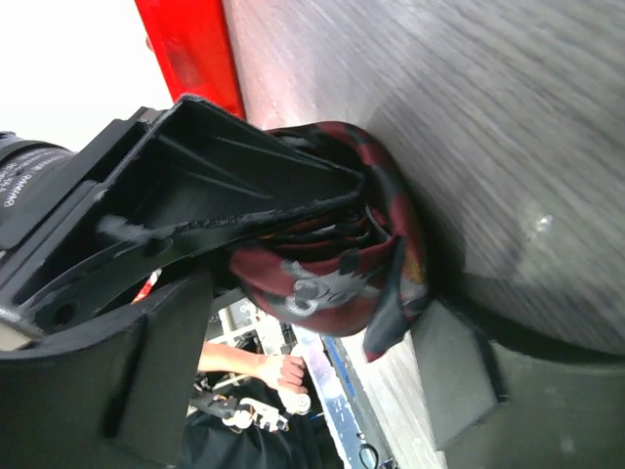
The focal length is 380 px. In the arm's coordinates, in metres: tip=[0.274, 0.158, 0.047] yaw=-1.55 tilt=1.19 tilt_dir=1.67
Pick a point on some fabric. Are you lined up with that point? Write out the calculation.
Fabric: at (342, 273)
Going straight down, the gripper lands at: (306, 280)
Error right in the picture ≈ 0.014 m
Error up in the picture ≈ 0.023 m
Picture right, in the arm's axes = (cos(yaw), sin(yaw)) = (cos(-1.55), sin(-1.55)) = (0.021, -1.000)
Picture up, in the arm's axes = (-sin(yaw), cos(yaw)) = (1.000, 0.021)
Move = error right × picture right + error up × picture up = 0.014 × (0.021, -1.000) + 0.023 × (1.000, 0.021) = (0.023, -0.014) m
New position = tip + move = (0.274, 0.158) + (0.023, -0.014) = (0.297, 0.144) m
Distance to move = √(0.023² + (-0.014)²) = 0.027 m
Lined up (within 0.02 m)? 0.027 ≥ 0.02, so no
